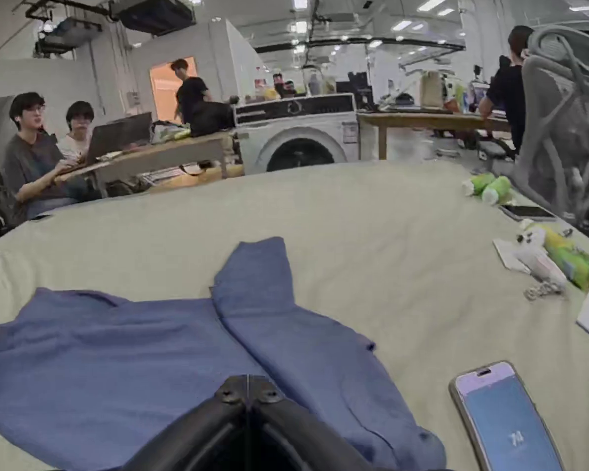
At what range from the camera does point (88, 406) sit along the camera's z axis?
0.180 m

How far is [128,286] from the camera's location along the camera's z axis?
15.57 inches

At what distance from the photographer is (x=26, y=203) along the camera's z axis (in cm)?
110.3

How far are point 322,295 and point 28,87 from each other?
19.678 ft

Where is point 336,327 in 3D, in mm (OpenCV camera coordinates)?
(42, 88, 263)

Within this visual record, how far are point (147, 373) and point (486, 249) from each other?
20.07 inches

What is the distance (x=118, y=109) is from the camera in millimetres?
4839

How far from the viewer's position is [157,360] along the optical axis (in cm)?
24.9

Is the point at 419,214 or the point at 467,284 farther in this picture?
the point at 419,214

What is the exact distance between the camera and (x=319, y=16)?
641.8 cm

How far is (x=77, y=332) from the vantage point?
0.914ft

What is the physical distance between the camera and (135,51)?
15.728ft

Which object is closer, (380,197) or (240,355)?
(240,355)

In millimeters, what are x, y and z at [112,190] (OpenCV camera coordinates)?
(-1116, -304, 1493)

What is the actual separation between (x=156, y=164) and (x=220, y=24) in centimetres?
562.9

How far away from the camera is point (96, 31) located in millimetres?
3826

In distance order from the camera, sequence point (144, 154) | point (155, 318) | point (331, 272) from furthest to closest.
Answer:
1. point (144, 154)
2. point (331, 272)
3. point (155, 318)

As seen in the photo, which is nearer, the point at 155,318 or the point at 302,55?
the point at 155,318

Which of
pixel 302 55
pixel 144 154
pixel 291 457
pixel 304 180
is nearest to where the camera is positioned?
pixel 291 457

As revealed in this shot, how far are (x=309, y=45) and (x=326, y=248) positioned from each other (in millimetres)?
8315

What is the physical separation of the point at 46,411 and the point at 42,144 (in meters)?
1.758

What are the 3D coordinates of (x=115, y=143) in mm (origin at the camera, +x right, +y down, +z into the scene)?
(-947, -525, 1272)

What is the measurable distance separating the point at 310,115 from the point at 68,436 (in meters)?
1.385
